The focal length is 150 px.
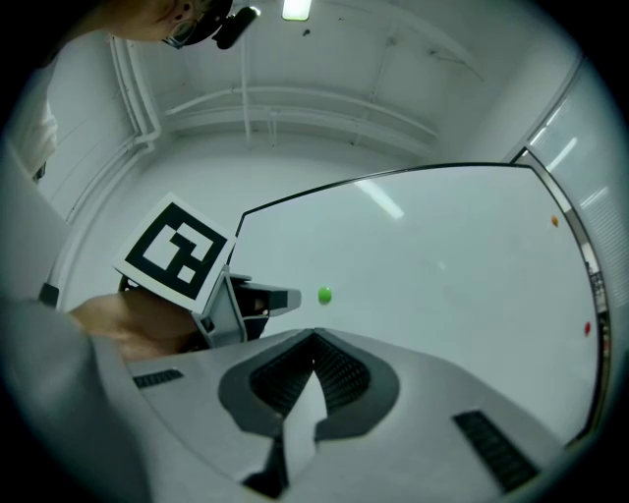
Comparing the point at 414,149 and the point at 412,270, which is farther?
the point at 414,149

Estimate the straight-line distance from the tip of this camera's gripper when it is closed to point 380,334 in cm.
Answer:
21.4

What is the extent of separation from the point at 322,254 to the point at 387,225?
6.89 inches

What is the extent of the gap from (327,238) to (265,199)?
3.224 feet

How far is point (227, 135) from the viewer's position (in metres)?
1.373

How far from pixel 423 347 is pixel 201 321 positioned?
1.054ft

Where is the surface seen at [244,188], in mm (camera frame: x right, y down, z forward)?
(-621, -544, 1160)

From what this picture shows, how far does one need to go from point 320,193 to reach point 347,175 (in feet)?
4.187

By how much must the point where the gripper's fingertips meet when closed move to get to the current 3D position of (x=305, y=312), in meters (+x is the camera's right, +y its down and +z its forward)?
(-0.017, 0.084, 0.208)

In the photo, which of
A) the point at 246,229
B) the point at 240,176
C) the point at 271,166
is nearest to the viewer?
the point at 246,229

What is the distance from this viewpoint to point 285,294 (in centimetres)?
15.0

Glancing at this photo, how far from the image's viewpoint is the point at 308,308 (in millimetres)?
316

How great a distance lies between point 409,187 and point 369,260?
255 millimetres

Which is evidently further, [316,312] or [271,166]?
[271,166]

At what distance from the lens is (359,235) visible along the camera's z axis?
0.355 meters

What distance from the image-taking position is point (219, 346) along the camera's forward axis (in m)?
0.080

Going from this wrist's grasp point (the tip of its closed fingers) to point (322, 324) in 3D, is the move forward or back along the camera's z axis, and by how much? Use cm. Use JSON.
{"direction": "forward", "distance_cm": 18.3}

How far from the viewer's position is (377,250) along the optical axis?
0.322 m

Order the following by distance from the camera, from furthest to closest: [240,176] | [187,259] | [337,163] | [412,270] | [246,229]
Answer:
[337,163] → [240,176] → [246,229] → [412,270] → [187,259]

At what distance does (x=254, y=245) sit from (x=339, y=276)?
1.008 feet

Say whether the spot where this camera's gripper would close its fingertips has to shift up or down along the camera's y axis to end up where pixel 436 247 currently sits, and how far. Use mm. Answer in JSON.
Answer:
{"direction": "up", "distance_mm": 61}

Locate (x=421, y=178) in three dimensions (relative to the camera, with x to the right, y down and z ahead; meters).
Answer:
(0.310, -0.215, 0.361)

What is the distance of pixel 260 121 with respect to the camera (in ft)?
4.667

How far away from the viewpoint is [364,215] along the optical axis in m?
0.376

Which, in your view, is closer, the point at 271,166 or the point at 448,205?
the point at 448,205

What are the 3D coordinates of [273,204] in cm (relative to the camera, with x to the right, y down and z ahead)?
(-16.0, -17.4, 53.8)

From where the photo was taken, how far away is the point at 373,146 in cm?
190.2
